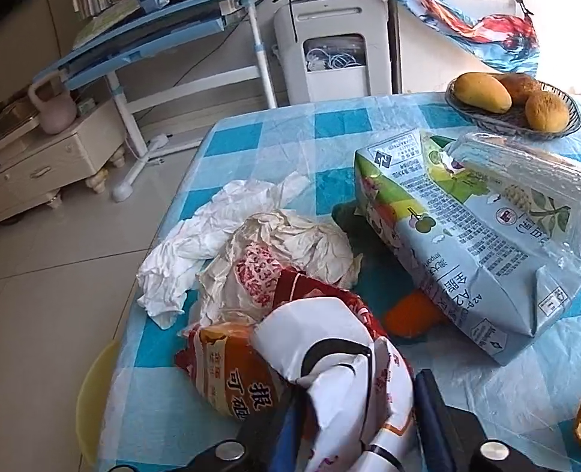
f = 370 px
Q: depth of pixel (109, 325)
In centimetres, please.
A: about 83.3 cm
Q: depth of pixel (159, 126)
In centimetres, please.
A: about 160.0 cm
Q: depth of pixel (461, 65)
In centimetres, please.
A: about 107.2 cm
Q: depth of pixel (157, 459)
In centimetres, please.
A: about 15.3 cm
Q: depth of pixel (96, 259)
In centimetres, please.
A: about 105.4 cm
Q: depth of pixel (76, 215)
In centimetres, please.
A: about 131.8 cm
